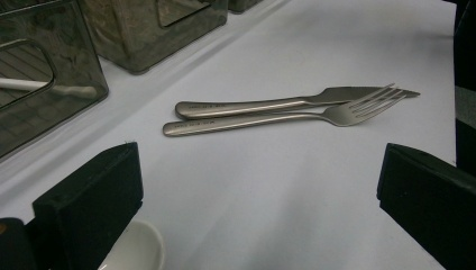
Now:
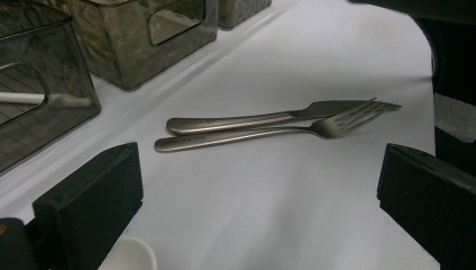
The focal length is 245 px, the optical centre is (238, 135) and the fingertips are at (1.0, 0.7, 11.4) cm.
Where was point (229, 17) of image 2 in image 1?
[240, 0]
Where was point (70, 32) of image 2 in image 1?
[77, 10]
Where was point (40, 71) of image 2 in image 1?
[47, 49]
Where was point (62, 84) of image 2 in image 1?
[69, 65]
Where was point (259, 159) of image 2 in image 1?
[270, 145]
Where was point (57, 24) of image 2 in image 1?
[64, 0]
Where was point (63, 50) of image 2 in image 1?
[70, 29]
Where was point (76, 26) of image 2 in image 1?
[83, 4]
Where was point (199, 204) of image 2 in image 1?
[207, 189]
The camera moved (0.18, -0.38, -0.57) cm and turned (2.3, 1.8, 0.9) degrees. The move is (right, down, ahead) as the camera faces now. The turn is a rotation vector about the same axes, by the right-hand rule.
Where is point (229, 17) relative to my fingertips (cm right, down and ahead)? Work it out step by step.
Match in image 1: (240, 0)
Lens distortion: small
With the camera's turn undone = (240, 0) rotated by (-2.3, -1.8, -0.9) degrees = (230, 13)
Parallax in y = 13 − 17 = -4 px, too small to triangulate
Estimated depth ≈ 32.6 cm
Right of the camera = (x − centre x) × depth / focal length = (229 − 238) × 32.6 / 245 = -1.2 cm
Down from the camera = (y − centre y) × depth / focal length = (17 − 135) × 32.6 / 245 = -15.7 cm
Offset = (right, down, depth) − fingertips = (-1.2, -15.7, 32.6) − (1.0, 0.7, 11.4) = (-2.2, -16.4, 21.2) cm
Between the fingers? no
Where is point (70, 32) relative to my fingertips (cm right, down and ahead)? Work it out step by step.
Match in image 1: (77, 10)
Lens distortion: small, but the parallax is too slight for a reliable depth
Estimated depth ≈ 15.7 cm
Right of the camera ≈ -10.9 cm
Down from the camera ≈ -6.7 cm
Offset = (right, down, depth) − fingertips = (-10.9, -6.7, 15.7) − (1.0, 0.7, 11.4) = (-11.9, -7.4, 4.3) cm
Between the fingers? no
